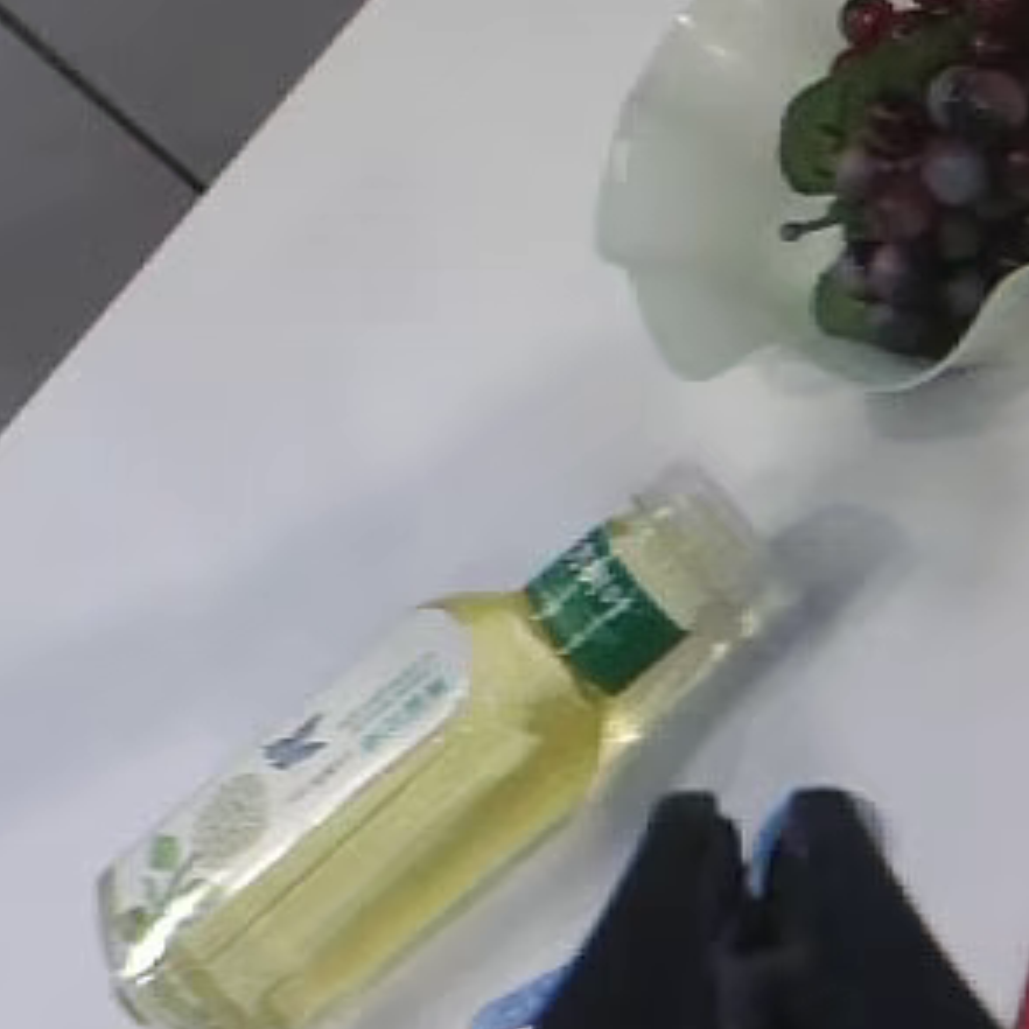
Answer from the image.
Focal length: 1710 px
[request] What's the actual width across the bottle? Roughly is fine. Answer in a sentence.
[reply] A gripper closing on the bottle needs an opening of about 72mm.
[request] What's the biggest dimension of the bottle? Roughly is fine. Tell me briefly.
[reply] At full length, the bottle measures close to 215mm.
